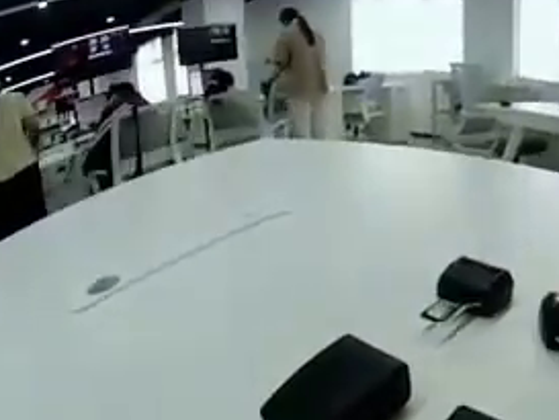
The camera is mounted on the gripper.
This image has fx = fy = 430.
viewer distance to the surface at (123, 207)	74.9cm
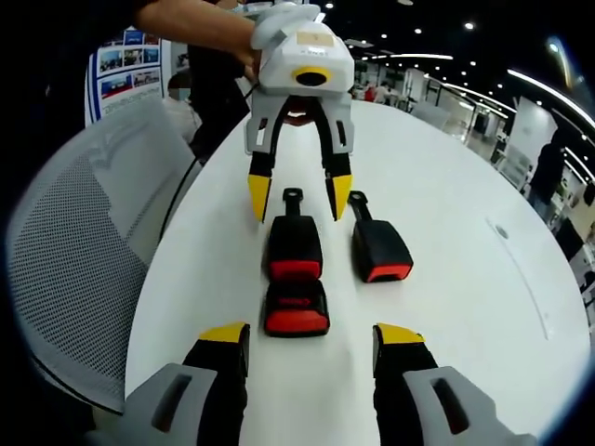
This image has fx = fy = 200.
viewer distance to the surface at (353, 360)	14.1cm
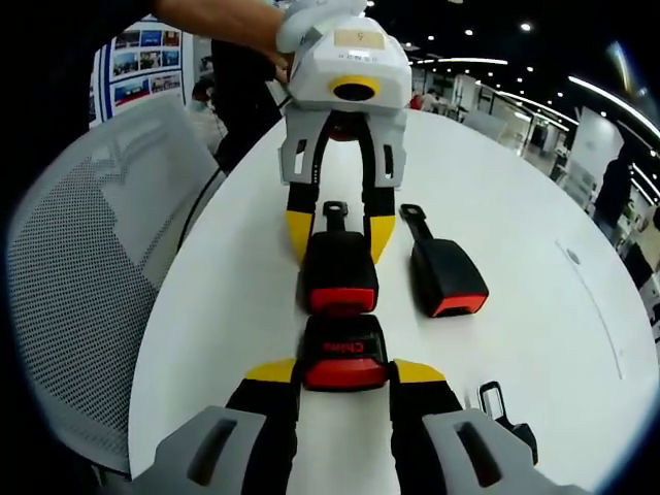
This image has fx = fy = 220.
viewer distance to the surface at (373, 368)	11.2cm
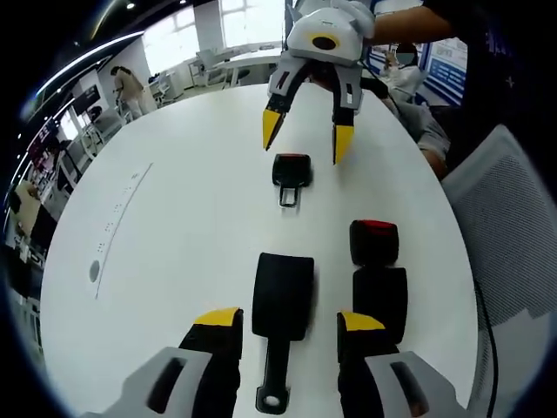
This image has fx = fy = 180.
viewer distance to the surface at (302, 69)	16.4cm
